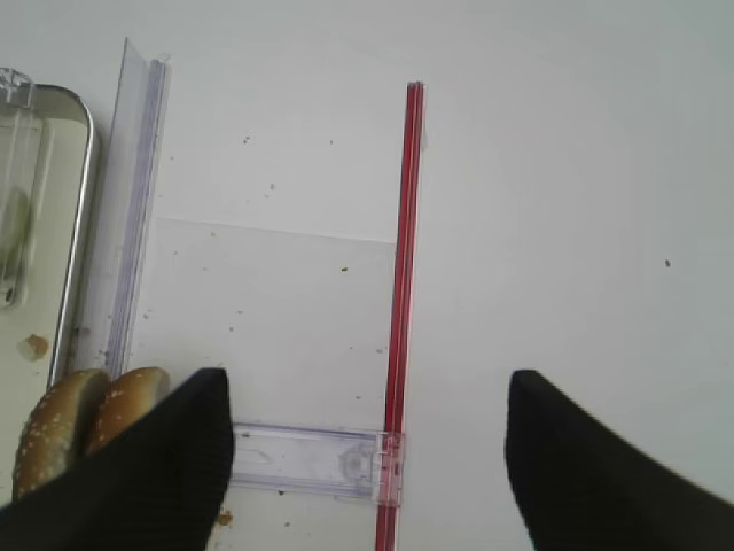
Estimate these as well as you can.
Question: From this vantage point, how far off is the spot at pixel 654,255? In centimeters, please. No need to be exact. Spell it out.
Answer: Thirty-three centimetres.

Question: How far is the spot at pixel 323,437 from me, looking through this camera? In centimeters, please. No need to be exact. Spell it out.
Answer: Thirty-two centimetres.

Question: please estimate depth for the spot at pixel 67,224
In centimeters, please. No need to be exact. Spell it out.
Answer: Thirty-four centimetres.

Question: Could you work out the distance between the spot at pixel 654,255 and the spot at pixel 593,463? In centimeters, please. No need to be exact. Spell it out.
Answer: Twenty-eight centimetres.

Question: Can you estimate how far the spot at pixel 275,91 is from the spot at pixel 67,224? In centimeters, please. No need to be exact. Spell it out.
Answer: Fifteen centimetres.

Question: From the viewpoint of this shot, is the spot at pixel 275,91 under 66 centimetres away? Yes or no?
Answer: Yes.

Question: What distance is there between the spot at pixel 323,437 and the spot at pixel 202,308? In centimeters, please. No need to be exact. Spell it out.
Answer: Ten centimetres.

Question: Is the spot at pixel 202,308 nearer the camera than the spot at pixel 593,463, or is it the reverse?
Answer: The spot at pixel 593,463.

